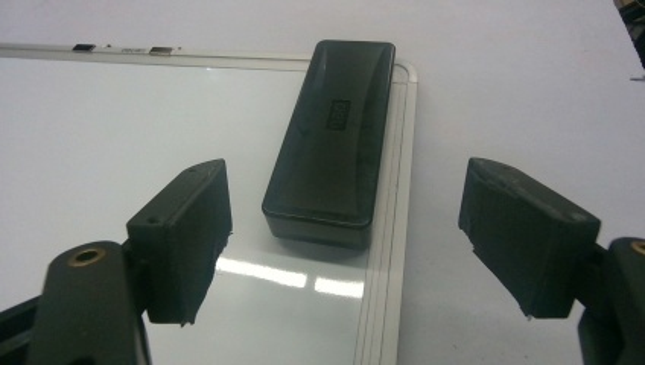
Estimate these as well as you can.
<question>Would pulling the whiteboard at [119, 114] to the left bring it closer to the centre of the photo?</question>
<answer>No.</answer>
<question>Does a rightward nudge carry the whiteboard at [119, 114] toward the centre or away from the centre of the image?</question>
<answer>Toward the centre.</answer>
